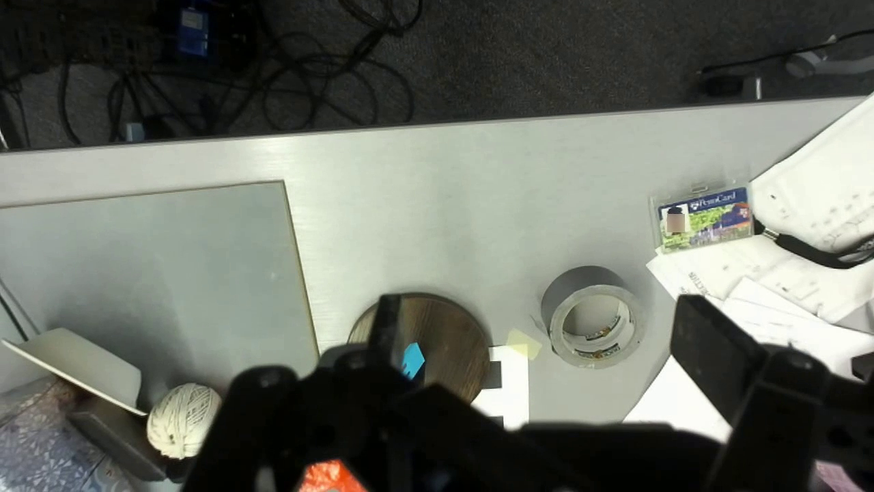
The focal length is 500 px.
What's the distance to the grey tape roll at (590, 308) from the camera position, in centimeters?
56.6 cm

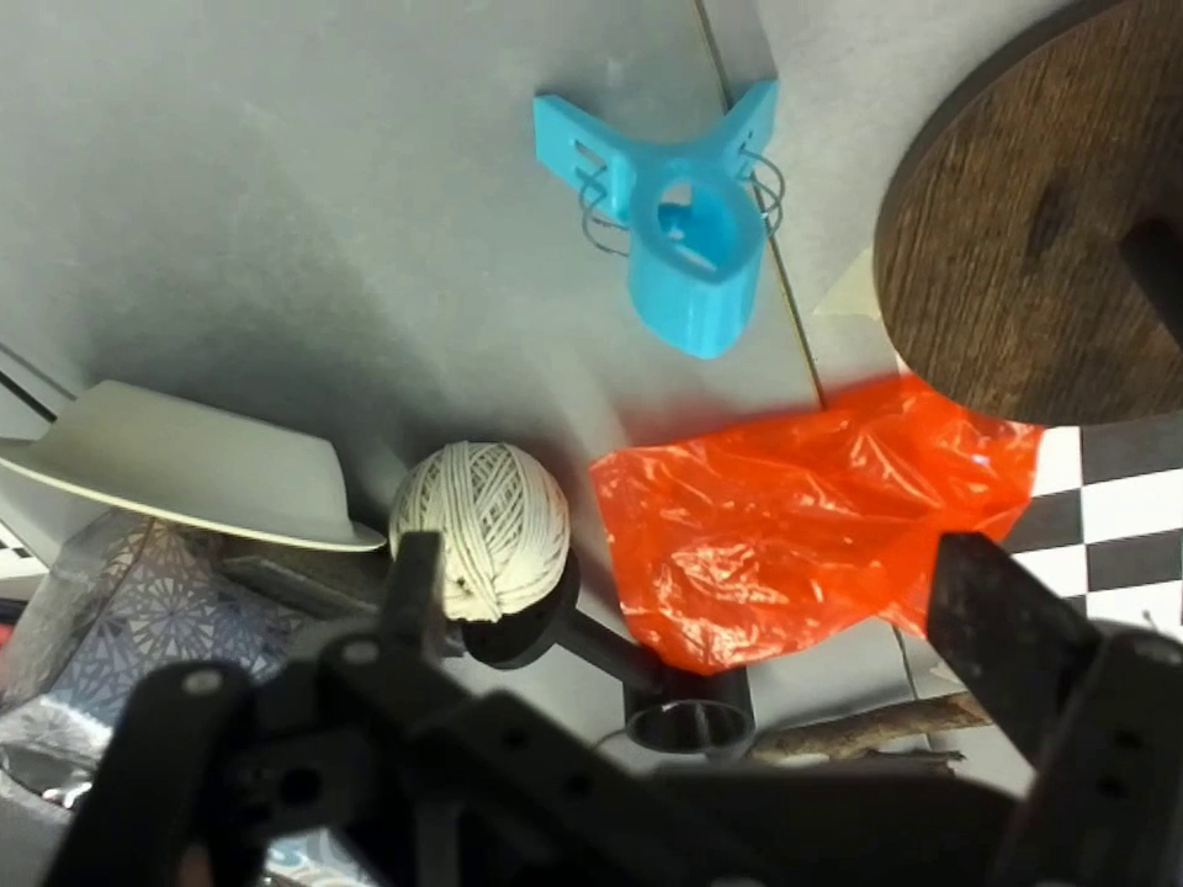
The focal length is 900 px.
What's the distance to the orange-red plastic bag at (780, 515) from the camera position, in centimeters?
39.5 cm

